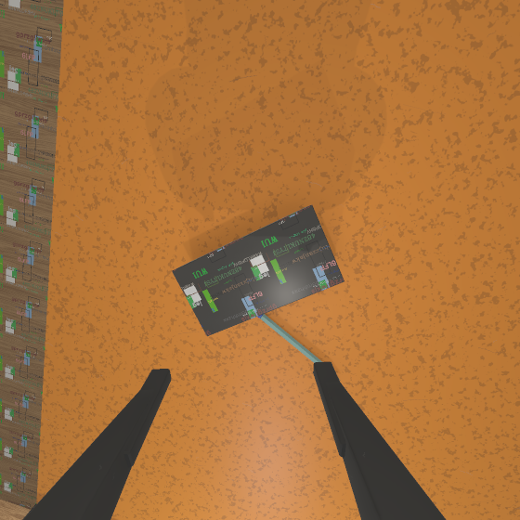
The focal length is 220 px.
the box near (x=260, y=272) alignment move from the gripper's centerline:
right by 0.5 inches and up by 0.4 inches
gripper-frame vertical shift to the spot at (x=222, y=381):
down by 6.7 inches
L/R offset from the gripper to the pencil near (x=289, y=338):
right by 1.9 inches
the box near (x=260, y=272) axial distance ahead of gripper:
4.5 inches
measured fingertip distance to the spot at (x=215, y=460):
13.7 inches
the spot at (x=52, y=311) from gripper fingertips:
14.0 inches
estimated depth of the pencil near (x=289, y=338):
11.1 inches
